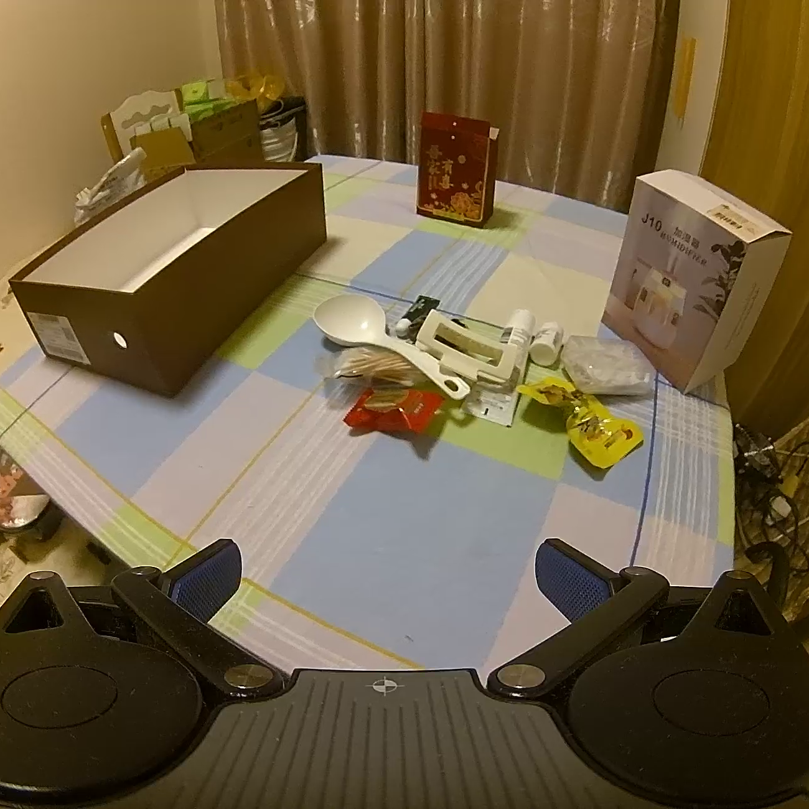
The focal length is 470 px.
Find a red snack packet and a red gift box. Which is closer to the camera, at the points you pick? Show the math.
Red snack packet: at (390, 411), depth ≈ 37.9 cm
Red gift box: at (455, 187), depth ≈ 59.1 cm
Compare the depths: 37.9 < 59.1
Answer: red snack packet
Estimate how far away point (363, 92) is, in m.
1.114
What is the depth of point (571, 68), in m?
0.843
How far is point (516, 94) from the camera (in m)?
0.986
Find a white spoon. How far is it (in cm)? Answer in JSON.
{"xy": [348, 318], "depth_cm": 45.7}
